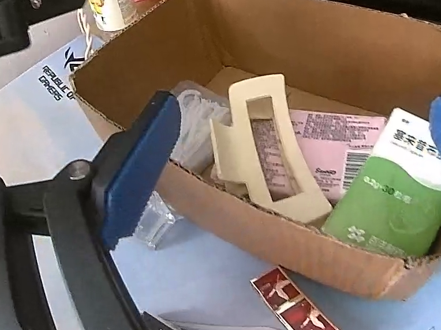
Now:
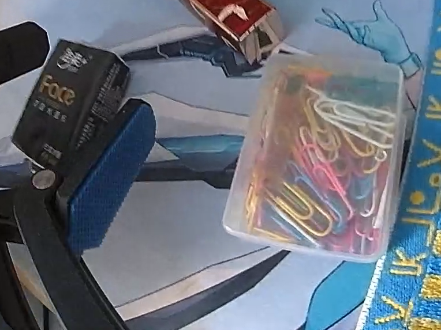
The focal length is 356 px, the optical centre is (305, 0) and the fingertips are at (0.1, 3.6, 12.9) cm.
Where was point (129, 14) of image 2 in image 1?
[211, 296]
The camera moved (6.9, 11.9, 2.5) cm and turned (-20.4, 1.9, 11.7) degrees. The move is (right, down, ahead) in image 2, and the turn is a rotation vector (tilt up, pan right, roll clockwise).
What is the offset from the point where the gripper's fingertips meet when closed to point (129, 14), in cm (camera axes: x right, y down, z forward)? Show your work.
Match in image 1: (211, 296)
Lens distortion: too large to triangulate
Estimated depth ≈ 18.6 cm
Right of the camera ≈ -10.1 cm
Down from the camera ≈ 0.8 cm
Offset = (right, down, depth) − fingertips = (-10.1, 0.8, 18.6) − (0.1, 3.6, 12.9) = (-10.2, -2.8, 5.7) cm
Between the fingers? no
